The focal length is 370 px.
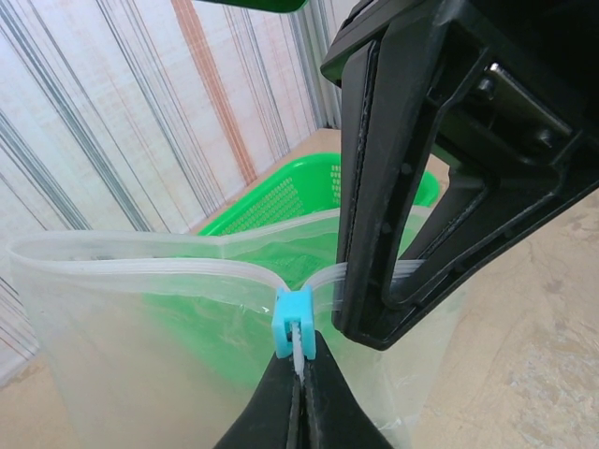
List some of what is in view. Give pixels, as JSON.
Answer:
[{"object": "narrow clear press-seal strip", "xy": [140, 267]}]

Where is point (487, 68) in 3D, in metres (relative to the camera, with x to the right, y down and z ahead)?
(0.042, -0.034, 0.080)

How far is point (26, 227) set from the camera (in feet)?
1.777

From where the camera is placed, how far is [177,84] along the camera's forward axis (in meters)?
0.668

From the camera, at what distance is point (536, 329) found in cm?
39.0

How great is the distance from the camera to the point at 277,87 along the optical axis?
847 millimetres

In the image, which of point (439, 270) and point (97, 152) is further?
point (97, 152)

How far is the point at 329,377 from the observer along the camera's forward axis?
0.071m

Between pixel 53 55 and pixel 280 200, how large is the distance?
394 mm

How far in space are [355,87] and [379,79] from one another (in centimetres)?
1.2

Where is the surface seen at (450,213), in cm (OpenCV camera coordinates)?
(4.8, -0.3, 11.3)

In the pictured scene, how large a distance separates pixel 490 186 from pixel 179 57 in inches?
26.62

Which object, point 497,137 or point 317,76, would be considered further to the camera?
point 317,76

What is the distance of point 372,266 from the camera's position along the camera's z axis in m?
0.095

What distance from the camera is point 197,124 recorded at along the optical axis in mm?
716

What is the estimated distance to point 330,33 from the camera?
0.837 metres

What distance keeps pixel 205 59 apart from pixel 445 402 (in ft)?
2.230

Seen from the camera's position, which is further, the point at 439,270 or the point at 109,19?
the point at 109,19
